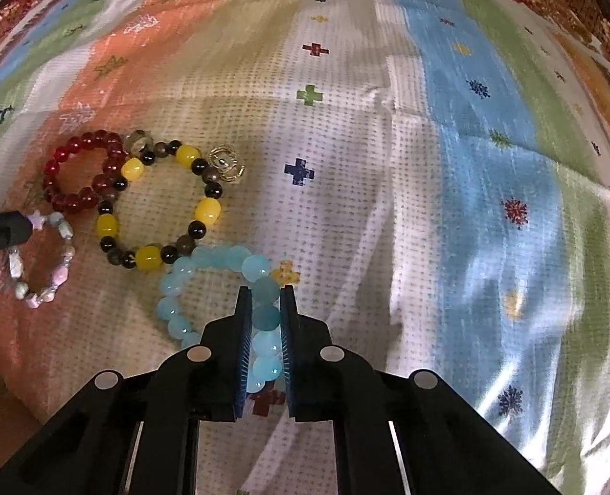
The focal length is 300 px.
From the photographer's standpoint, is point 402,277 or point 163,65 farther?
point 163,65

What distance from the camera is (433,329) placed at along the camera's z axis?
14.0cm

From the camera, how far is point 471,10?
0.268m

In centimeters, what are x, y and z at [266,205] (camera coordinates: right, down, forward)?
(-2.0, -2.2, 15.6)

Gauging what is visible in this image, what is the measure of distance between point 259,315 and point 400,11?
318mm

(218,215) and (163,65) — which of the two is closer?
(218,215)

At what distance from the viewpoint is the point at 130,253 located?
0.448 ft

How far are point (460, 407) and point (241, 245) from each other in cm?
12.1

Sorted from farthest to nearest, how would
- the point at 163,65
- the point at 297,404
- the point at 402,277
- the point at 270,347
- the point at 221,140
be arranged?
the point at 163,65 → the point at 221,140 → the point at 402,277 → the point at 270,347 → the point at 297,404

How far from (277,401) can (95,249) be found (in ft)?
0.425

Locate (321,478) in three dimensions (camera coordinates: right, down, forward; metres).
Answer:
(0.011, 0.107, 0.109)

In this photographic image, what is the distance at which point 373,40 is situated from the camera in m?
0.203

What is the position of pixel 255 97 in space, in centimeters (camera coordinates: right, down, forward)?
(-3.1, -9.8, 17.8)

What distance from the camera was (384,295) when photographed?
144 millimetres

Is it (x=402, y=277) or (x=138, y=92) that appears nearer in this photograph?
(x=402, y=277)

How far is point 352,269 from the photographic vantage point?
148 millimetres

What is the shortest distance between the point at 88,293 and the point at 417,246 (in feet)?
0.594

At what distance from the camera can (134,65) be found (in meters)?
0.196

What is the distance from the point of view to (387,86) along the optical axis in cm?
18.3

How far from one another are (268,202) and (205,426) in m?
0.119

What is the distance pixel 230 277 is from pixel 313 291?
0.041 m

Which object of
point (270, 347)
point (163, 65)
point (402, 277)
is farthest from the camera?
point (163, 65)

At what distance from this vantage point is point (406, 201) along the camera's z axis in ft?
0.525
